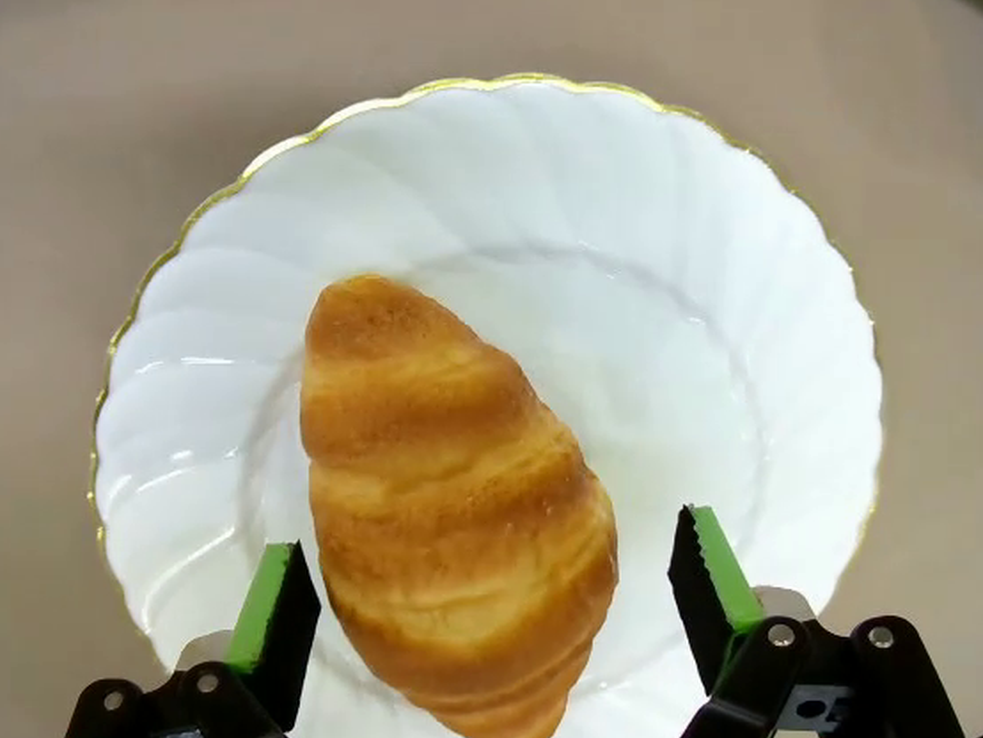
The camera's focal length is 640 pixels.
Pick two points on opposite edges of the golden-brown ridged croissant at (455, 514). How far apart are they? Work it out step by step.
Real span ~ 6.6 cm
Edges: (316, 536), (603, 491)
Span in the image = sqrt((603 - 316)**2 + (536 - 491)**2) = 291 px
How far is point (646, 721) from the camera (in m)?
0.19
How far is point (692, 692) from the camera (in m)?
0.19
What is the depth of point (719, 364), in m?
0.16
